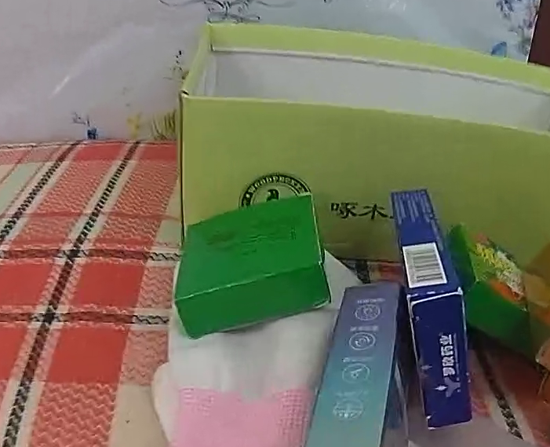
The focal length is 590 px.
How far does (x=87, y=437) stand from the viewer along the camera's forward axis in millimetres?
202

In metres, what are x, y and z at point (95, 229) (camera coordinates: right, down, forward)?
(-0.102, 0.000, 0.322)

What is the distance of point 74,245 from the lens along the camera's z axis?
0.31m

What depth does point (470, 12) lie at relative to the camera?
421 mm

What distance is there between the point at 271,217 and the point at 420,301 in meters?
0.09

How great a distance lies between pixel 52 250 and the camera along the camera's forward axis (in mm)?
303

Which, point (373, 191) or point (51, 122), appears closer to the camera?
point (373, 191)

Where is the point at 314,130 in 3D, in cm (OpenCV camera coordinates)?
(1.7, -4.4, 27.1)

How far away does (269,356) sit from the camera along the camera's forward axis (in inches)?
8.36

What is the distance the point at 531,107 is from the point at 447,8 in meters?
0.10

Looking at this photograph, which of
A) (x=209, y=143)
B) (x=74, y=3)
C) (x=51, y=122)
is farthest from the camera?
(x=51, y=122)

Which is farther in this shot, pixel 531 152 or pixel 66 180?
pixel 66 180

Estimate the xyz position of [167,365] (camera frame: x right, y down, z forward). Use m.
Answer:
(-0.041, 0.052, 0.211)

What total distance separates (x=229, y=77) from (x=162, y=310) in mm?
204

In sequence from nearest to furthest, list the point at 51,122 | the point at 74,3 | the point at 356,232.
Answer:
the point at 356,232 → the point at 74,3 → the point at 51,122

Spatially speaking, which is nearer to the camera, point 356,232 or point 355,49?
point 356,232

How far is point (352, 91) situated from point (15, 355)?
0.29 metres

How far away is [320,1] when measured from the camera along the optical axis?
0.42 m

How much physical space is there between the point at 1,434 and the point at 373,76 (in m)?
0.33

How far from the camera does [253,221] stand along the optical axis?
0.26m

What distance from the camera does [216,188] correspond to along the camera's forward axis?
287 millimetres

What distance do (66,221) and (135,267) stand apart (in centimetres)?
6.6

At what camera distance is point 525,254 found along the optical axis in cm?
31.4
